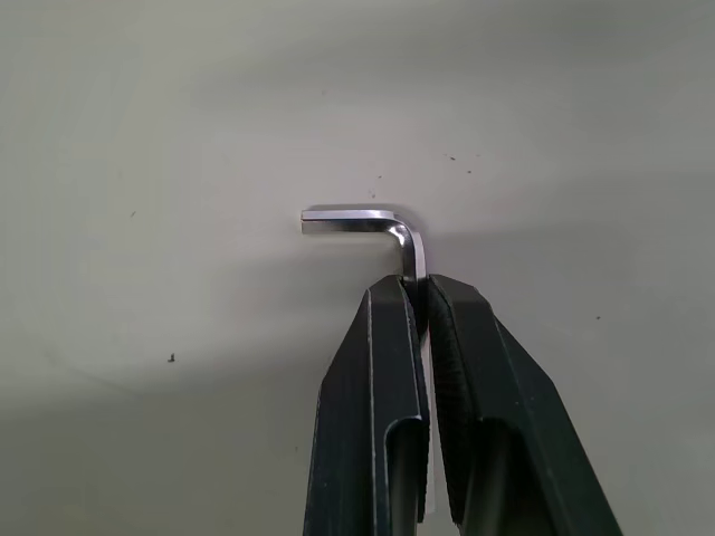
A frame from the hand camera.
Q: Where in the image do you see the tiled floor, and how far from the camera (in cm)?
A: Tiled floor not visible
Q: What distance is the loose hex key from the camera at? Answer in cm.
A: 10.7
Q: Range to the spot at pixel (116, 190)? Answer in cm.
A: 10.9
